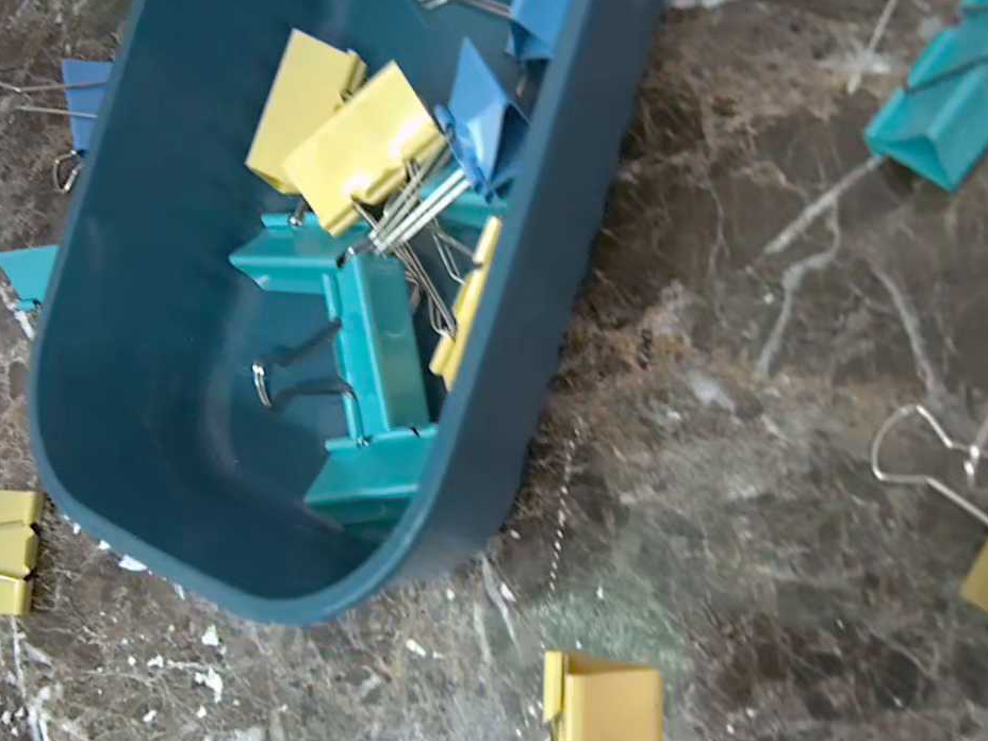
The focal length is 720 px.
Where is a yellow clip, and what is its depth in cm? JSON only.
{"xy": [319, 72], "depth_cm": 26.3}
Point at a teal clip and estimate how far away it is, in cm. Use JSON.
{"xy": [987, 59], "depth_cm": 16.7}
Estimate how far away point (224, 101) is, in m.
0.257
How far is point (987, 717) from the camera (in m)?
0.171
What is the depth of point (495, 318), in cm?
16.3
